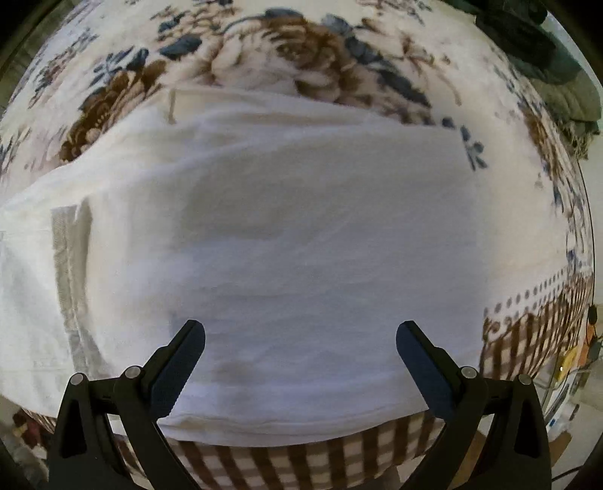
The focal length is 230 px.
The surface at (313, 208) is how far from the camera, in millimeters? Close to 138 millimeters.
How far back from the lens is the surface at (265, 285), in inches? Maybe 5.3 inches.
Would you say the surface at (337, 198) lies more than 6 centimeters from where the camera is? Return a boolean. true
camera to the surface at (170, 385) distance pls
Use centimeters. About 6.7 centimeters from the camera.
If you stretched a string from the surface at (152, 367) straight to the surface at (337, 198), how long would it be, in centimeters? Just about 13.2 centimeters.
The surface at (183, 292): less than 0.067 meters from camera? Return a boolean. false
